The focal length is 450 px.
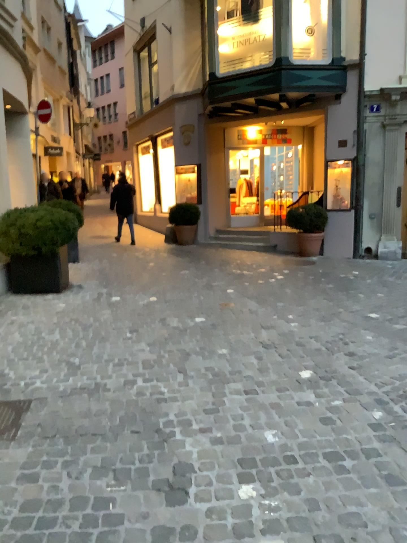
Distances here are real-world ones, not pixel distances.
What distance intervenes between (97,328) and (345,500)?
9.45ft

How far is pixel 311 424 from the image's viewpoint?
255 centimetres

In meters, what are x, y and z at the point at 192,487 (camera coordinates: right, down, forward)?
(-0.04, 0.99, 2.02)

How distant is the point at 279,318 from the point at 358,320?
779 millimetres

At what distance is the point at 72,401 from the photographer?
285cm

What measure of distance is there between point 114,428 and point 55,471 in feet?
1.44

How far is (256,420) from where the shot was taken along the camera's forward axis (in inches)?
103

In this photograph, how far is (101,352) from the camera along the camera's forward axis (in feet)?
12.1

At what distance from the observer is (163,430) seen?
250 centimetres

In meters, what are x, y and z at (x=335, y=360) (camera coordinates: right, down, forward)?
(1.03, 0.74, 3.51)

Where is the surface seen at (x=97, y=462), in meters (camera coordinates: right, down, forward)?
(-0.51, 0.96, 2.20)

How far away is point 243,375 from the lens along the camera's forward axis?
325 centimetres

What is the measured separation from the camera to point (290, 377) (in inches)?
126

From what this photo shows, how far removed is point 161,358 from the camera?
3.58m

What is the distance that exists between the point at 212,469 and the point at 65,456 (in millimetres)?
735

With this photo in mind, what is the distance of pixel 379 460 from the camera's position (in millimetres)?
2203
